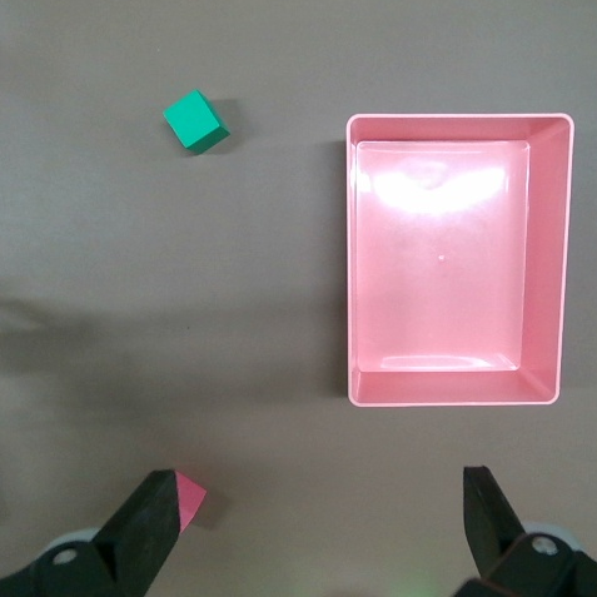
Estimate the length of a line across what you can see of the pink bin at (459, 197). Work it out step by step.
Physical span ≈ 32.7 cm
Edges: (459, 115), (459, 404)
Span in pixels = 404 - 115 = 289 px
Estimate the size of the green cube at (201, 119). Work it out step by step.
Physical span ≈ 5.2 cm
Edges: (177, 135), (215, 110)
Span in pixels = √((215 - 177)² + (135 - 110)²) = 45 px
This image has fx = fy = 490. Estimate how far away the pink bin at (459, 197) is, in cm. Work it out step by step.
Depth = focal length × physical span / span in pixels = 490 × 32.7 / 289 = 55.4 cm
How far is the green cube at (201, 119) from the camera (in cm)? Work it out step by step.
Depth = focal length × physical span / span in pixels = 490 × 5.2 / 45 = 56.6 cm
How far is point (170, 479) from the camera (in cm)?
14.2
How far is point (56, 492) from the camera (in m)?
0.681
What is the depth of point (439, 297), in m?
0.637
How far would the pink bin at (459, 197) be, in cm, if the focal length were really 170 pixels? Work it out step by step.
Depth = focal length × physical span / span in pixels = 170 × 32.7 / 289 = 19.2 cm
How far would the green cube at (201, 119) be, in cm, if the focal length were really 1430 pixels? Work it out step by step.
Depth = focal length × physical span / span in pixels = 1430 × 5.2 / 45 = 165.2 cm
